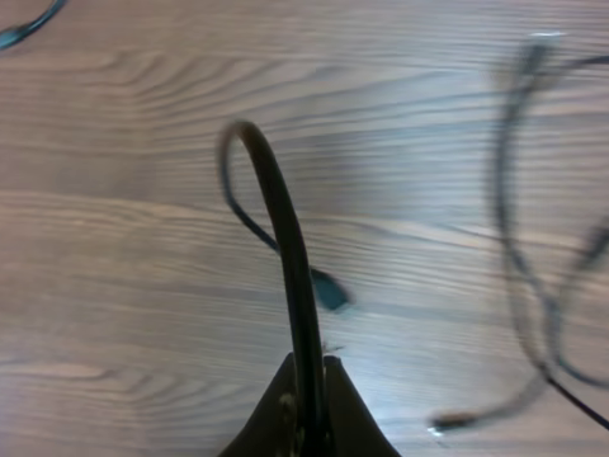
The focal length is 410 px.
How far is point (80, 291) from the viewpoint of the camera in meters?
0.382

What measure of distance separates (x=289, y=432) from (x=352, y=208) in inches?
11.32

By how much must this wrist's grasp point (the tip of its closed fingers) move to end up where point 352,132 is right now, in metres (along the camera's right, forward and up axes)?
(0.037, 0.237, 0.111)

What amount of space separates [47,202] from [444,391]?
39.0 cm

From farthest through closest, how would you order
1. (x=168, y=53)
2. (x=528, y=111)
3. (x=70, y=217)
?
(x=70, y=217) > (x=168, y=53) > (x=528, y=111)

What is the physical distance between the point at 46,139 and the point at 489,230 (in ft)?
1.263

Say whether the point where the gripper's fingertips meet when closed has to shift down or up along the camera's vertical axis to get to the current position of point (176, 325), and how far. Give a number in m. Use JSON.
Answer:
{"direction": "down", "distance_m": 0.054}

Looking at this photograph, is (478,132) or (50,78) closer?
(478,132)

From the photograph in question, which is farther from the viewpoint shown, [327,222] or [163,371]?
[163,371]

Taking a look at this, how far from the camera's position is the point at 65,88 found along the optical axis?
0.354m

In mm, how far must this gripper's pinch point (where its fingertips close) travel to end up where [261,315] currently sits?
277

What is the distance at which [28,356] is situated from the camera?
0.400 metres

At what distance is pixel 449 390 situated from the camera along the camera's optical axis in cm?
35.7

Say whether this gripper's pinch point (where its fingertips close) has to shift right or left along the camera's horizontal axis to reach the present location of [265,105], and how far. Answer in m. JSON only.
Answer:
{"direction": "left", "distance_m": 0.033}

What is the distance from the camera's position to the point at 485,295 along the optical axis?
341mm

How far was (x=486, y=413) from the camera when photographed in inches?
14.06

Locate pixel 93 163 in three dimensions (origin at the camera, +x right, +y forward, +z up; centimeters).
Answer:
(-18.3, 36.1, 5.7)

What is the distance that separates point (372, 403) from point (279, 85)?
0.286 m

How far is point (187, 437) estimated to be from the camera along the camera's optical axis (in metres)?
0.395

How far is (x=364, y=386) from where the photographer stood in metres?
0.366

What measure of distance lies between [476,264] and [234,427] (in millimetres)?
265

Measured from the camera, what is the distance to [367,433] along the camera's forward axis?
0.060 metres

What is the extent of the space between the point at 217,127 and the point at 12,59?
0.187 m

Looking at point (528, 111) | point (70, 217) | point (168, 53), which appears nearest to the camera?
point (528, 111)

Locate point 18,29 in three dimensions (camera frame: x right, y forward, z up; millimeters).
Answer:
(-240, 350, 167)

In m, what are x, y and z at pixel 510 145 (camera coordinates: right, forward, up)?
(0.163, 0.320, 0.066)
